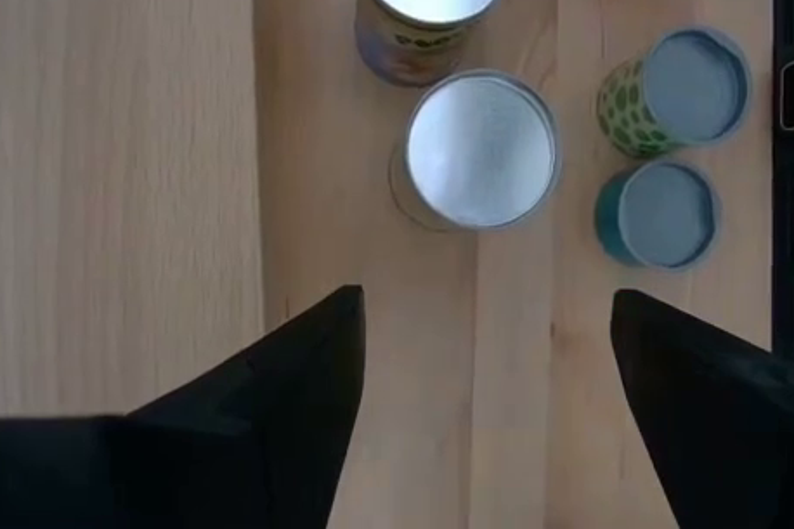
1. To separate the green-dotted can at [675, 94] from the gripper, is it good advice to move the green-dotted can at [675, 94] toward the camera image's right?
yes
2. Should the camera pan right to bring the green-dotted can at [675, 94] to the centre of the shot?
yes
